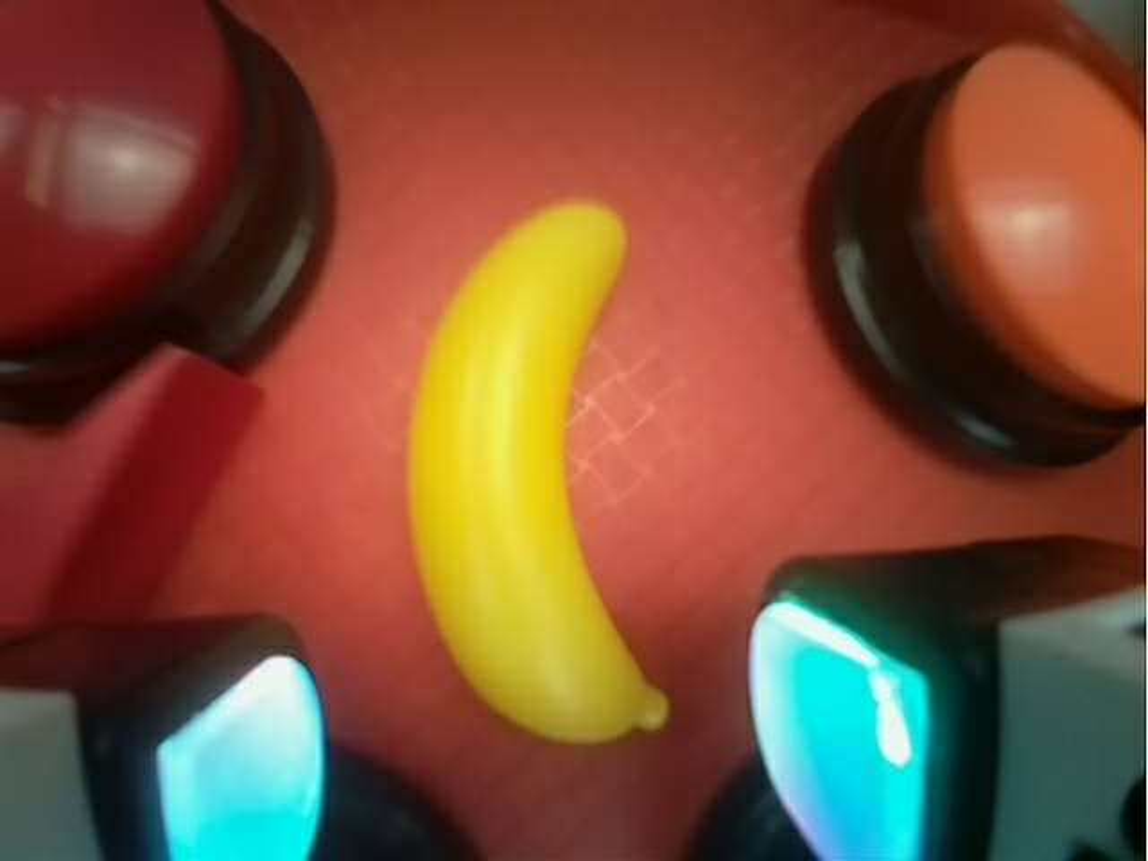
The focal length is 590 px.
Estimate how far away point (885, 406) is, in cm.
11.9
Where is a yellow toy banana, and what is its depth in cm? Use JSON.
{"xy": [531, 637], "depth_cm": 8.4}
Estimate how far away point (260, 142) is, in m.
0.091
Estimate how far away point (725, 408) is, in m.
0.115
